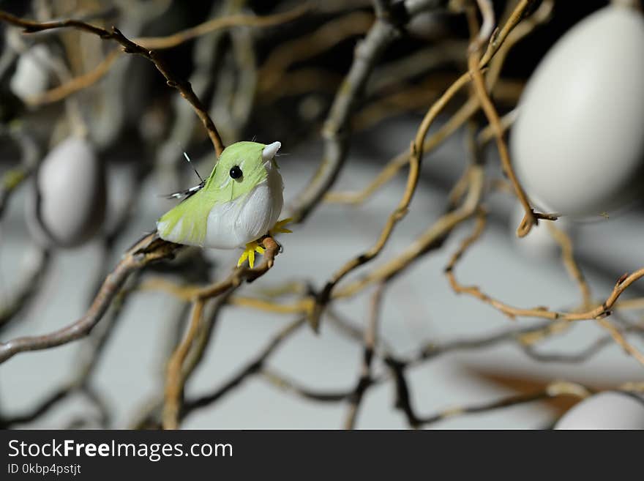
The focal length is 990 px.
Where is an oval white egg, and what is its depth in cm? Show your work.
Position in the image: (68, 195)
Opposite edges: (56, 244), (80, 138)
Apparent size = √((80 − 56)² + (244 − 138)²) = 109 px
Real size ≈ 6.3 cm
Distance = focal length × real size / apparent size = 990 × 6.3 / 109 = 57.2 cm
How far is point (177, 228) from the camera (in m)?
0.34
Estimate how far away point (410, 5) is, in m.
0.41
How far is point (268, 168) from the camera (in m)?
0.34
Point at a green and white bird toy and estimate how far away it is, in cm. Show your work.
Position in the image: (231, 203)
Opposite edges: (177, 243), (279, 146)
Apparent size = √((279 − 177)² + (243 − 146)²) = 141 px
Real size ≈ 4.9 cm
Distance = focal length × real size / apparent size = 990 × 4.9 / 141 = 34.4 cm
